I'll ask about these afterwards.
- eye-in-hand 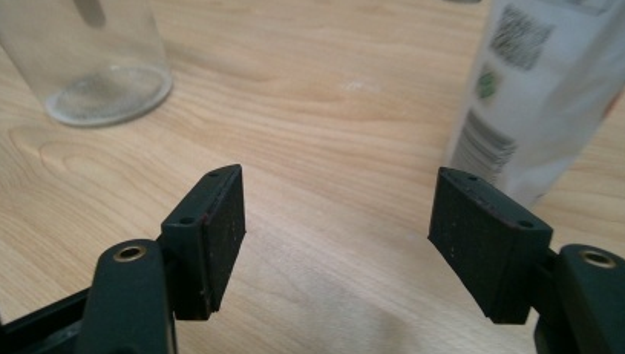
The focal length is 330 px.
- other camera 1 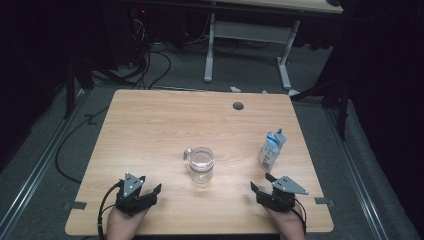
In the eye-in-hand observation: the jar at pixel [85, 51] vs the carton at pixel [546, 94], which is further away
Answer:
the jar
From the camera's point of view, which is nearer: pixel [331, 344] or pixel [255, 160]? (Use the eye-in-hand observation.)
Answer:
pixel [331, 344]
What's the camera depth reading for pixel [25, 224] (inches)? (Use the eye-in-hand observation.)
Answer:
5.8 in
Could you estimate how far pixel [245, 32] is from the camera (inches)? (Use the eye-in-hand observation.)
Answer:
11.4 in
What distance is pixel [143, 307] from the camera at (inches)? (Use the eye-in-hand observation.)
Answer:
2.1 in
